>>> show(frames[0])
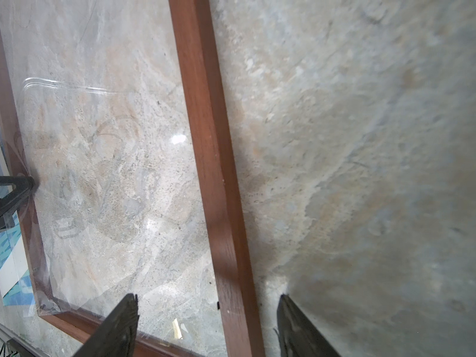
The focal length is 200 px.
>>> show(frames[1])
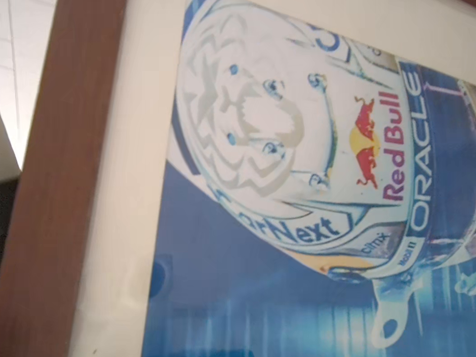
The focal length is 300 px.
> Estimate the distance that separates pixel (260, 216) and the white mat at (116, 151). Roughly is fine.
6 cm
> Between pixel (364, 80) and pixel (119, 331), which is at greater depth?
pixel (364, 80)
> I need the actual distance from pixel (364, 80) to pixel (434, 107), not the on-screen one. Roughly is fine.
4 cm
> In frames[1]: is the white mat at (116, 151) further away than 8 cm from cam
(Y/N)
Y
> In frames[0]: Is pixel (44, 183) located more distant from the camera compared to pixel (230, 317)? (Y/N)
Y
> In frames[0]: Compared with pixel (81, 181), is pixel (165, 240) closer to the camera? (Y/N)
Y
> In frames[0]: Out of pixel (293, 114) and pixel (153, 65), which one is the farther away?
pixel (153, 65)
